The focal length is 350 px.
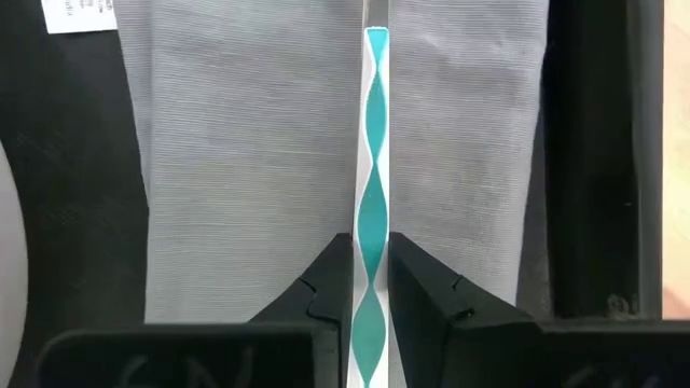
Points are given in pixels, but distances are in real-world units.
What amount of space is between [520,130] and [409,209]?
0.139 ft

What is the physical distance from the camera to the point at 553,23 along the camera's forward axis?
0.354 ft

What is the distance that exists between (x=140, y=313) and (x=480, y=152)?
12.6 centimetres

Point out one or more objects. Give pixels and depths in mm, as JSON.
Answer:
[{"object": "grey napkin", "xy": [249, 162], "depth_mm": 109}, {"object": "slim teal-and-white utensil", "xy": [372, 220], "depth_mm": 104}]

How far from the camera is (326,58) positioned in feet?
0.349

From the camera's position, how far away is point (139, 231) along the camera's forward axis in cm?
11.9

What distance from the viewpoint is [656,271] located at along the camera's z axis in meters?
0.105

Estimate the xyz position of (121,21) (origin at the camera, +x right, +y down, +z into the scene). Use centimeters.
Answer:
(-6.7, -5.1, 10.6)

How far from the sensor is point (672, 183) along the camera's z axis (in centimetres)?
12.1

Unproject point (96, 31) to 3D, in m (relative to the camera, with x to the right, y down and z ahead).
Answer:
(-0.078, -0.050, 0.111)

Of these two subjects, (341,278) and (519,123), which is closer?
(341,278)

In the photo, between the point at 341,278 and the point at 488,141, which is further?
the point at 488,141

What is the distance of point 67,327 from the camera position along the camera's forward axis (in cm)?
12.2

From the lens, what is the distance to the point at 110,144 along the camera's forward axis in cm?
11.5

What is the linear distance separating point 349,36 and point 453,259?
0.252 ft

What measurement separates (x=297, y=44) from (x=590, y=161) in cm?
9.8

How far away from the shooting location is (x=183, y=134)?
107mm
